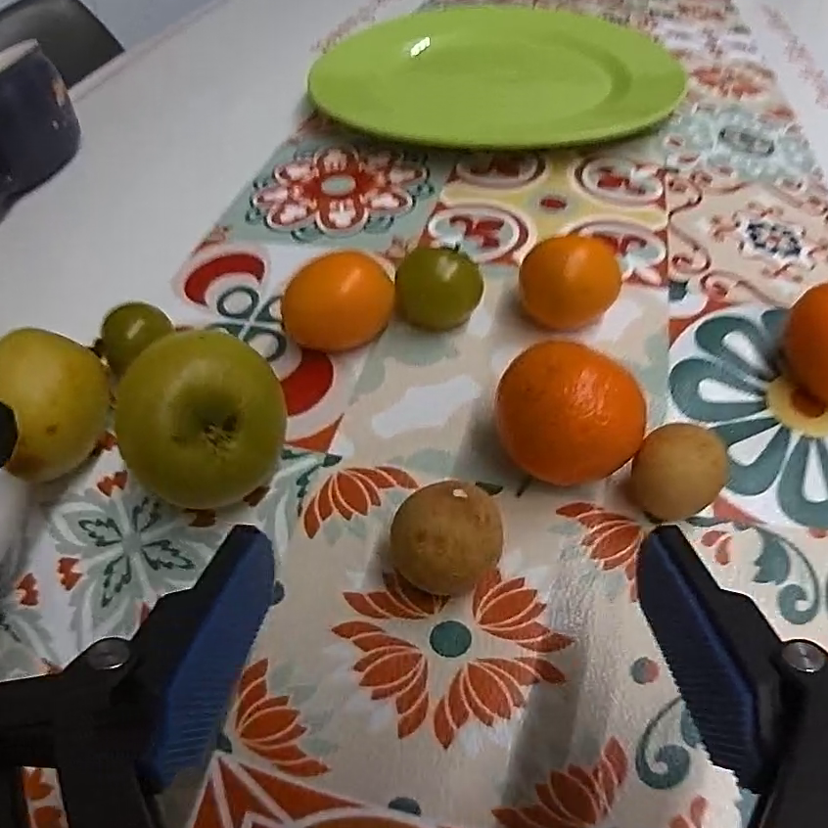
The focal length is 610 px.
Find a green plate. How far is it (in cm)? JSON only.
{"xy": [454, 75], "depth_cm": 33.1}
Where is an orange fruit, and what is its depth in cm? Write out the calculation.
Position in the image: (569, 406)
Edge pixels: (499, 381), (637, 449)
Size in the image = √((637 − 499)² + (449 − 381)²) = 154 px
Physical size ≈ 3.8 cm
Depth = focal length × physical size ÷ size in the image = 610 × 3.8 ÷ 154 = 15.1 cm
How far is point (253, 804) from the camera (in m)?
0.109
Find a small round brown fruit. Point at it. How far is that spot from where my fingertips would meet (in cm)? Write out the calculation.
Where the fingertips would meet: at (460, 534), depth ≈ 12.9 cm
Small round brown fruit: at (448, 534), depth ≈ 13.1 cm
Forward = object depth − fingertip depth = 13.1 − 12.9 = 0.2 cm
Right of the fingertips ≈ -0.3 cm
Down from the fingertips ≈ 0.1 cm
Straight-line distance = √(forward² + right² + down²) = √(0.2² + (-0.3)² + 0.1²) = 0.4 cm
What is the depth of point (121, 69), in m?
0.442
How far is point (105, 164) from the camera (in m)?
0.312
